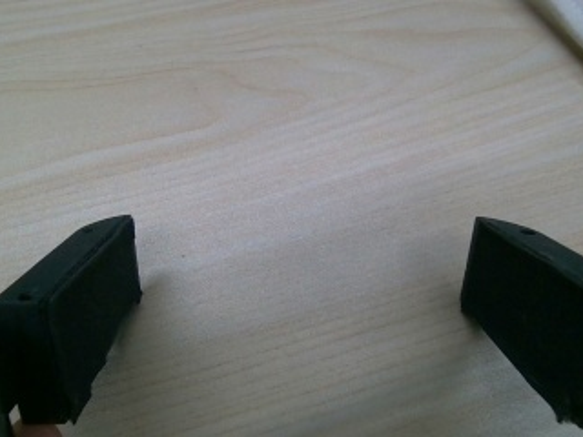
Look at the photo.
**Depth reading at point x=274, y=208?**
Approximately 4.7 in

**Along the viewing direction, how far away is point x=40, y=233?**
Approximately 4.4 in

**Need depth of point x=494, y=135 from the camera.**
Approximately 5.4 in

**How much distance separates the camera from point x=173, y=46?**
Approximately 5.8 in

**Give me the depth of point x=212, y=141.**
Approximately 5.1 in

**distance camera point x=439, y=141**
Approximately 5.3 in

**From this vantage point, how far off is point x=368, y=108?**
Approximately 5.5 in

